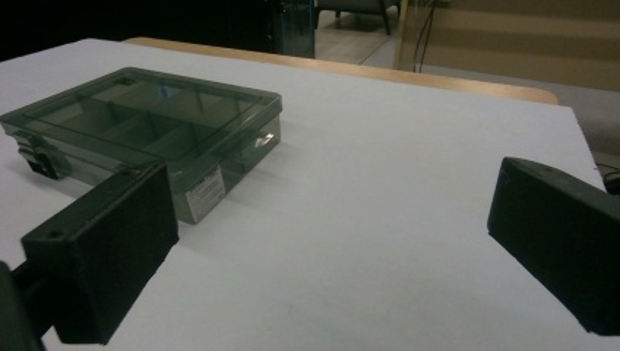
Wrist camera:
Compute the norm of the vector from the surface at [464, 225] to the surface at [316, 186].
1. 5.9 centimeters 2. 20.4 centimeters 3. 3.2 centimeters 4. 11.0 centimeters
4
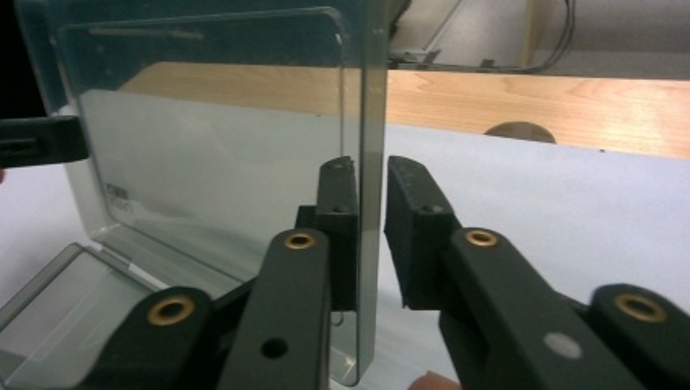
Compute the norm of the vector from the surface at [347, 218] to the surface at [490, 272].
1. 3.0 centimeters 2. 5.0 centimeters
1
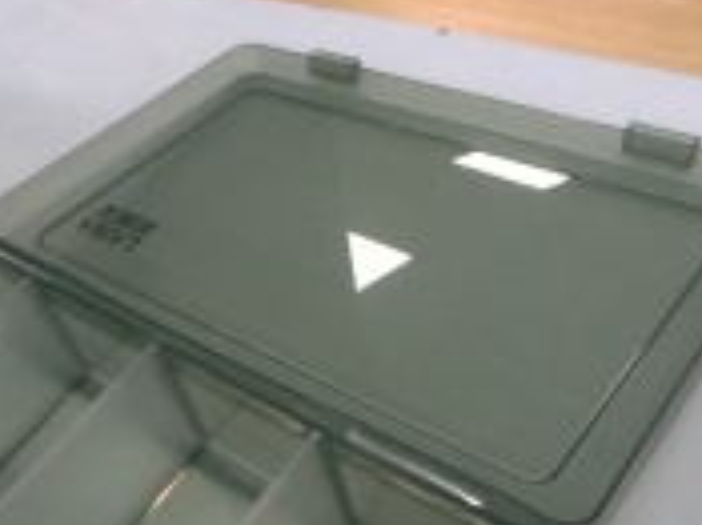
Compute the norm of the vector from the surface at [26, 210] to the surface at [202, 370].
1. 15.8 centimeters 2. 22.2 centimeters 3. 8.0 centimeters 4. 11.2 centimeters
4
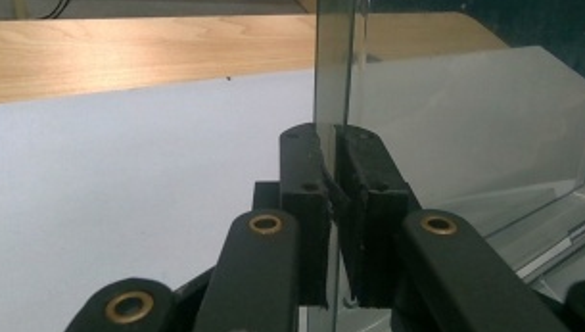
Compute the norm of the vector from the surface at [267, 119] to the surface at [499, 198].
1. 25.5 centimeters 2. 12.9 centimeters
2
